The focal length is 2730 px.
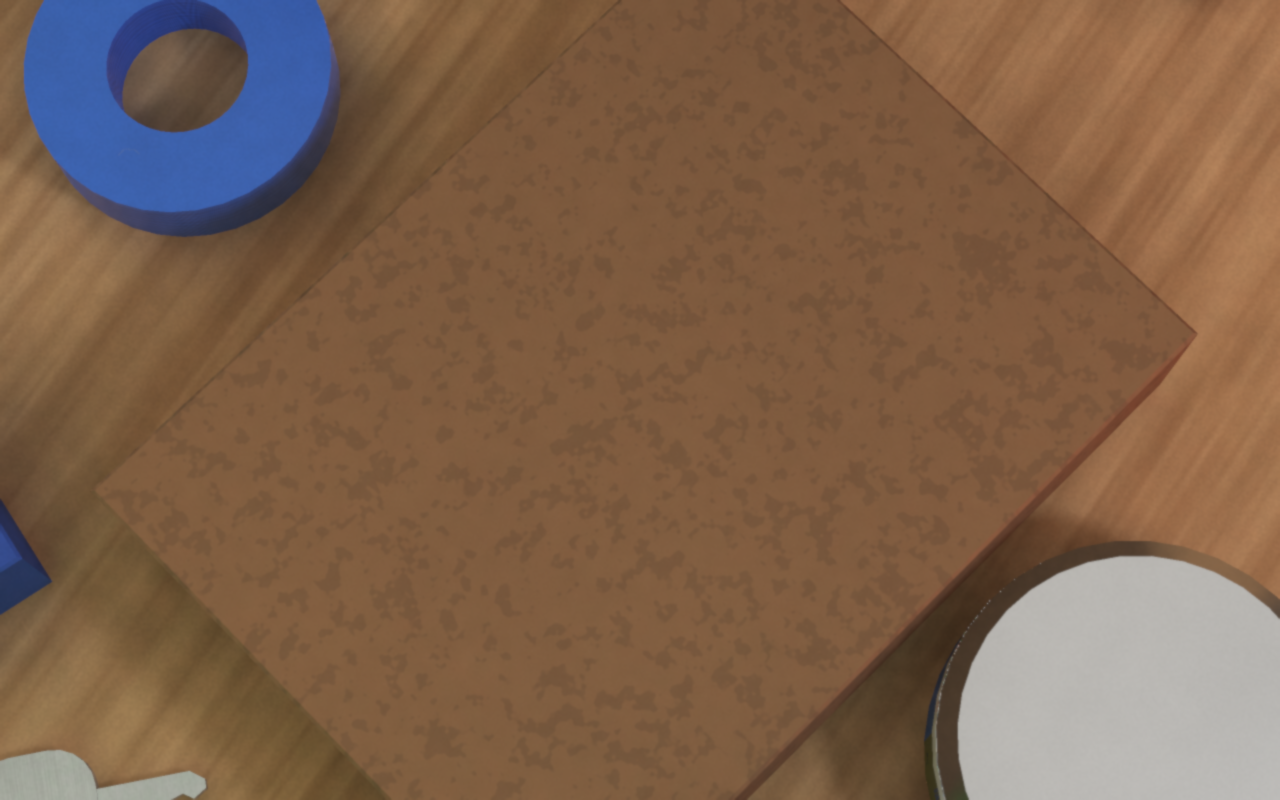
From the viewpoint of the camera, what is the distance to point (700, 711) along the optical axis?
1.811 feet

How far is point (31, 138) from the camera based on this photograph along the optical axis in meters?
0.63

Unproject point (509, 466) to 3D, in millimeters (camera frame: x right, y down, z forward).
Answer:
(-27, 14, 564)

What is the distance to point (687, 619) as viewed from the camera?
55.6 cm

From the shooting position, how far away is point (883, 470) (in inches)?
22.17

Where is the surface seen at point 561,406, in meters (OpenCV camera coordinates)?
(-0.016, 0.001, 0.567)

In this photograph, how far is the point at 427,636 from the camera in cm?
55.6

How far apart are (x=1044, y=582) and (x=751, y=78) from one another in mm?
123

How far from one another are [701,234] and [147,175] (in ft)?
0.42

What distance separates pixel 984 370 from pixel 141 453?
17.6 cm

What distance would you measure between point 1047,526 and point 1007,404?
52mm

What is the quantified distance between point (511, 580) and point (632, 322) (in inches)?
2.36

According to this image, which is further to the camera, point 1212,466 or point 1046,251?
point 1212,466

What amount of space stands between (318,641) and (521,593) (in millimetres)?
42

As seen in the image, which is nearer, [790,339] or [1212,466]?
[790,339]

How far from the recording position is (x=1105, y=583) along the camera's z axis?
1.869 ft

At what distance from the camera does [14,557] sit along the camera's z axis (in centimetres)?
57.7

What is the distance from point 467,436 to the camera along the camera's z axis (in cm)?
56.5

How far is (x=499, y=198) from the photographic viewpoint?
57.7cm

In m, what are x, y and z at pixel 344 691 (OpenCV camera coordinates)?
(-0.060, 0.059, 0.553)
